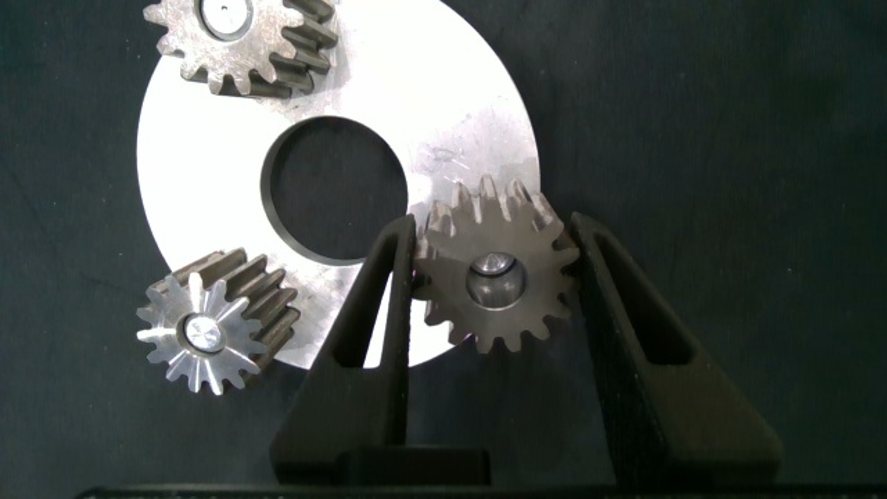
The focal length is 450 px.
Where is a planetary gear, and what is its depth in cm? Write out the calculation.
Position in the image: (496, 250)
Opposite edges: (482, 352), (505, 196)
Apparent span = sqrt((505 - 482)**2 + (352 - 196)**2) = 158 px
Physical span ~ 4.1 cm
Distance from the camera = focal length * physical span / apparent span = 450 * 4.1 / 158 = 11.7 cm
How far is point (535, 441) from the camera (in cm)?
18.2
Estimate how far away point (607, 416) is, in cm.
9.0
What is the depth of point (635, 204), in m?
0.151
